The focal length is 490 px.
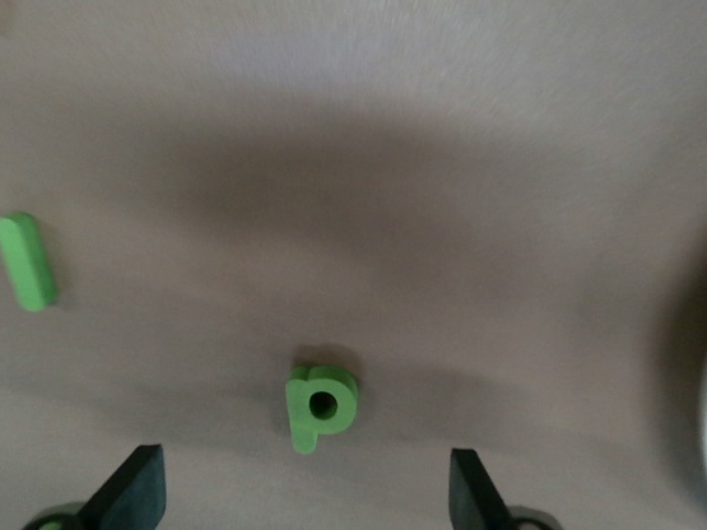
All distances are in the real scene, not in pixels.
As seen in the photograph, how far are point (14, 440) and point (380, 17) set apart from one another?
206 mm

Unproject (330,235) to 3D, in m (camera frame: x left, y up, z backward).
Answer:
(0.007, 0.009, -0.159)

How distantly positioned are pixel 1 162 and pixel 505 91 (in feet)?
0.514

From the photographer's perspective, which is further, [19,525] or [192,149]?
[19,525]

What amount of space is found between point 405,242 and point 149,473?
102 mm

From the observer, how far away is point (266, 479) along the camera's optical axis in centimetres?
19.2

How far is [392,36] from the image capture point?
139mm

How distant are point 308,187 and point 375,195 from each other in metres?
0.021

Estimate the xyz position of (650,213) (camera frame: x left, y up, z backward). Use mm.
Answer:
(-90, 16, -151)

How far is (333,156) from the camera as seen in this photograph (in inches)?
5.92

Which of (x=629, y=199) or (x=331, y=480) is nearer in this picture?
(x=629, y=199)

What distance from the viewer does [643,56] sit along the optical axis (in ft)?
0.453

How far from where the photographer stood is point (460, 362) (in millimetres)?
172

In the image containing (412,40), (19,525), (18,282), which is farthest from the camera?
(19,525)

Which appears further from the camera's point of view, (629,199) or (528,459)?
(528,459)

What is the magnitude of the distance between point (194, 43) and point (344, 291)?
8.7 centimetres

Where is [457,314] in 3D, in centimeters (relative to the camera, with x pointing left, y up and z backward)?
(-3.5, -1.7, -16.6)

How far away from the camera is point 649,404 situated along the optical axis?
172mm

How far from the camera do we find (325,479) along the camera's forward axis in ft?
0.627

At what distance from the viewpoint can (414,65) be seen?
14.1cm

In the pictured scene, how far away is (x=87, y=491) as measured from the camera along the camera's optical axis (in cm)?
19.9

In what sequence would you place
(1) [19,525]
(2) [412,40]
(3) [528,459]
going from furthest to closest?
(1) [19,525] → (3) [528,459] → (2) [412,40]

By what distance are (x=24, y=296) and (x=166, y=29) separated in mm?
99
